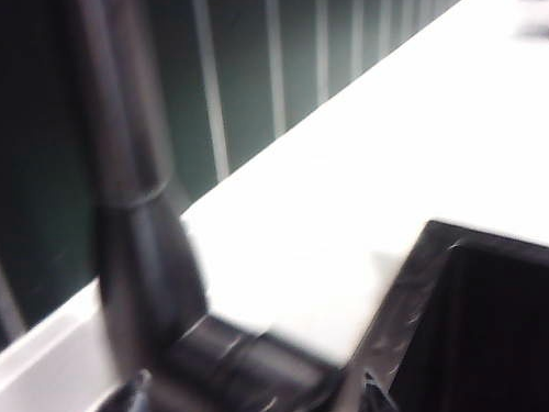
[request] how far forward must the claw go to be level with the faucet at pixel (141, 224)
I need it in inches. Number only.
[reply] 2.8
